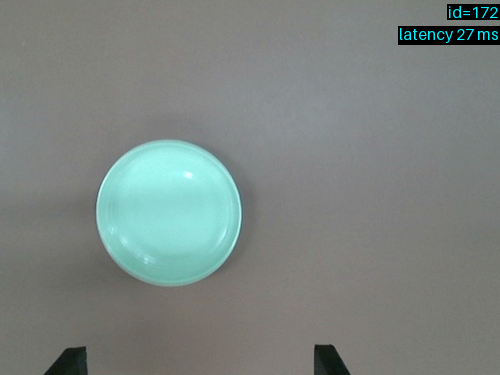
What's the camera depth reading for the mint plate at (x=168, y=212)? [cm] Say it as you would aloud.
fifty-four centimetres
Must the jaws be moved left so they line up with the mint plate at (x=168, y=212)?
yes
